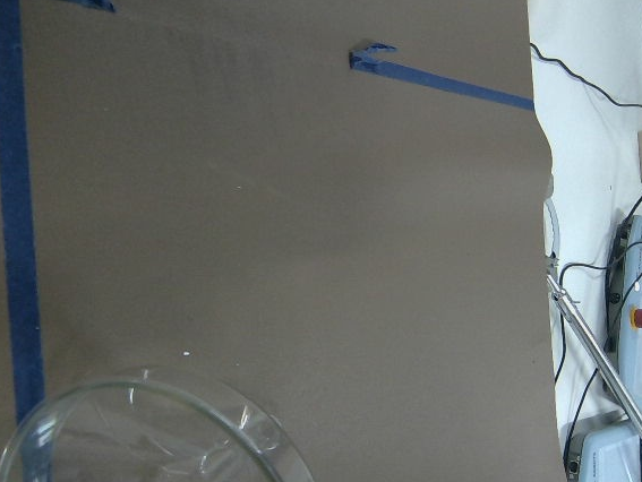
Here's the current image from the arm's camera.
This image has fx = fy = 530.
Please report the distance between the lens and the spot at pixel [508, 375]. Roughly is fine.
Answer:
About 0.47 m.
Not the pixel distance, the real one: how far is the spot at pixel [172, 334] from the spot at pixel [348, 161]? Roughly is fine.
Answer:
I'd say 0.16 m.
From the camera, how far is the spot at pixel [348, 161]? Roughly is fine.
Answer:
The camera is 0.33 m from the spot at pixel [348, 161].
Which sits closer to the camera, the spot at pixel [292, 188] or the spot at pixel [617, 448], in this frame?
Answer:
Going with the spot at pixel [292, 188].
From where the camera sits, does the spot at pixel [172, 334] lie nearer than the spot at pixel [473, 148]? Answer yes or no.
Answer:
yes
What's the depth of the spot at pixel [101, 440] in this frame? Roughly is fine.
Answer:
Estimated at 0.21 m.
